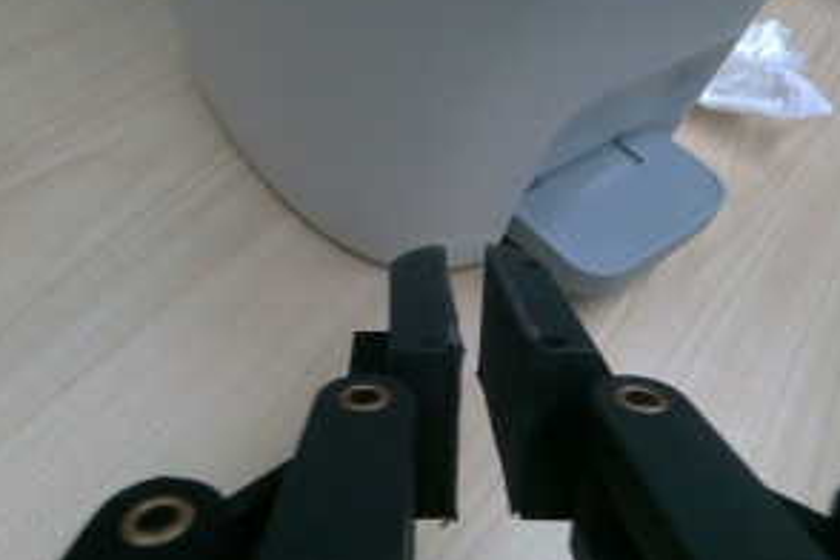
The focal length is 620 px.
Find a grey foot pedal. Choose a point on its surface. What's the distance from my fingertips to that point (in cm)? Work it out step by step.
Where the fingertips would meet: pixel (461, 298), depth ≈ 11.4 cm
Grey foot pedal: pixel (621, 204), depth ≈ 19.0 cm
Forward = object depth - fingertip depth = 19.0 - 11.4 = 7.6 cm
Right of the fingertips ≈ 5.6 cm
Down from the fingertips ≈ -2.4 cm
Straight-line distance = √(forward² + right² + down²) = √(7.6² + 5.6² + (-2.4)²) = 9.7 cm
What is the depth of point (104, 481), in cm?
15.6
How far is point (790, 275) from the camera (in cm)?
22.1
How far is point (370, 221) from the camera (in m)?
0.18
